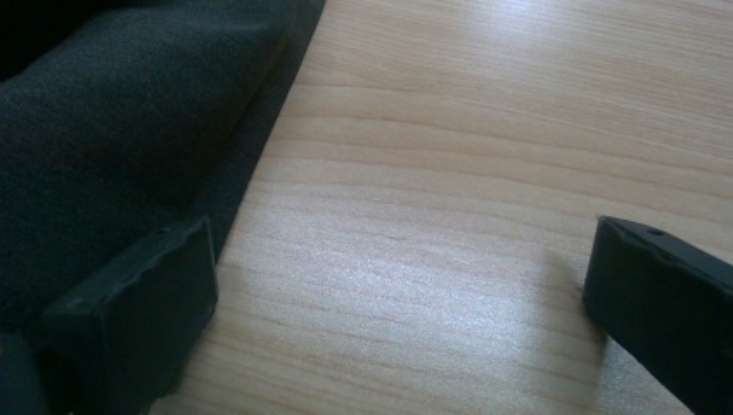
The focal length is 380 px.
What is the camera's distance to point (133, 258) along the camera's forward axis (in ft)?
0.212

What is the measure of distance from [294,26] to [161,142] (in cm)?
6.8

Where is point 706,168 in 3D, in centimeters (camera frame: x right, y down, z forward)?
(10.6, -1.2, 11.6)

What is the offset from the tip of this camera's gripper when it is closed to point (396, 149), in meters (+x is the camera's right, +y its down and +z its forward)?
(0.001, -0.025, 0.006)

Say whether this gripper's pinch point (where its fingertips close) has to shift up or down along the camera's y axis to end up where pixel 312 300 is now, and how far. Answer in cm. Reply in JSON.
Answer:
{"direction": "down", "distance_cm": 1.8}

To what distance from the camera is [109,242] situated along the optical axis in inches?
3.05

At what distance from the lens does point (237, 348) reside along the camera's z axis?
9.3cm

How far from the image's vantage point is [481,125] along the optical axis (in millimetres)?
122

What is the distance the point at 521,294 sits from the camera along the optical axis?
0.324ft

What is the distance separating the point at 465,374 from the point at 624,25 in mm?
143

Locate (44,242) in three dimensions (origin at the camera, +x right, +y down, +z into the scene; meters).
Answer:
(-0.061, 0.007, 0.070)

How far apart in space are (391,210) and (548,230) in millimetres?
45

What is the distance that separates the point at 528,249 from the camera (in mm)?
104

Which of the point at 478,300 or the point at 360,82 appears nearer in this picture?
the point at 478,300

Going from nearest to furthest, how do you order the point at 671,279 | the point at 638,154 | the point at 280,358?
the point at 671,279 < the point at 280,358 < the point at 638,154

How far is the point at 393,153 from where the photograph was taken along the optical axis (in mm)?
117

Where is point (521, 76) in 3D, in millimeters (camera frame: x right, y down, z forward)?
(54, -46, 131)

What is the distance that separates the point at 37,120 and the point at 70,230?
0.022 metres

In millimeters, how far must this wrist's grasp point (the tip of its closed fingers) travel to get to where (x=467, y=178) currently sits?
27

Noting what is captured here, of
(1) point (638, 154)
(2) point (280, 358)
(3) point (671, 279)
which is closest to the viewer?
(3) point (671, 279)

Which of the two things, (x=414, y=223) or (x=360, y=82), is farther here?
(x=360, y=82)

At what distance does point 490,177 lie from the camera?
0.374 ft

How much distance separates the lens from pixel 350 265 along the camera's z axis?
0.102m

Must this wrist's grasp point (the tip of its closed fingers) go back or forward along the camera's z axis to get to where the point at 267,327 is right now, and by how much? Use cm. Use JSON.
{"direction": "back", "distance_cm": 1.8}

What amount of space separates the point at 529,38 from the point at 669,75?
5.0cm

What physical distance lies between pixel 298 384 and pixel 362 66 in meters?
0.103

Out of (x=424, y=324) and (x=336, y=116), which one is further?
(x=336, y=116)
